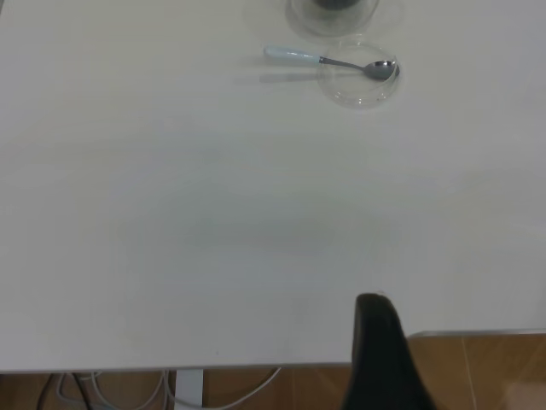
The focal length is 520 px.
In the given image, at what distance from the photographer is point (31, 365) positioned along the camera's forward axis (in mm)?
458

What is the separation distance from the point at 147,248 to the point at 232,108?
178mm

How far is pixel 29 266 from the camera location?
0.494 m

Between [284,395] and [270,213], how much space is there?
2.786 ft

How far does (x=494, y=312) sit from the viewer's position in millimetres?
475

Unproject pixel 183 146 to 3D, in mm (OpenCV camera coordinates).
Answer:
(-99, -68, 546)

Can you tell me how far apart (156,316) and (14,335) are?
4.93 inches

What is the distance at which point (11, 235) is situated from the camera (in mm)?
506

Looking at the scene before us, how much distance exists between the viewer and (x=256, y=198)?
521 mm

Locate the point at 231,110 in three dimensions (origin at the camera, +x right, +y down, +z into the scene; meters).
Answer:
(-0.051, -0.109, 0.565)

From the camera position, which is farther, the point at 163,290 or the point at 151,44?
the point at 151,44

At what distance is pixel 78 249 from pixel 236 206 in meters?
0.155

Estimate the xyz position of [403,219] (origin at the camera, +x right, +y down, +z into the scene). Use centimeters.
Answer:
(12.2, 0.8, 51.1)

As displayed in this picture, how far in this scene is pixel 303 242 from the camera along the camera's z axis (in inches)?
19.77

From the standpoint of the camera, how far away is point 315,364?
1.518ft

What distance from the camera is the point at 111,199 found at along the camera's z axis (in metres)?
0.522

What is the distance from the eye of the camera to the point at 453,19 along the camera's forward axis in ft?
2.014

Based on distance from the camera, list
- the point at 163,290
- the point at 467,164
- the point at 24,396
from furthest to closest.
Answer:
the point at 24,396 → the point at 467,164 → the point at 163,290

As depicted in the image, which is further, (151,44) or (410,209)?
(151,44)

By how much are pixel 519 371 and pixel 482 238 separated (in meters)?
0.933

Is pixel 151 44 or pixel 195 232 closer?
pixel 195 232

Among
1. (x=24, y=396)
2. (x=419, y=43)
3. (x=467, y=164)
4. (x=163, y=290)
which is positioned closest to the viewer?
(x=163, y=290)

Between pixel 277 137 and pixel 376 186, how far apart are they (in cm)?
11.5
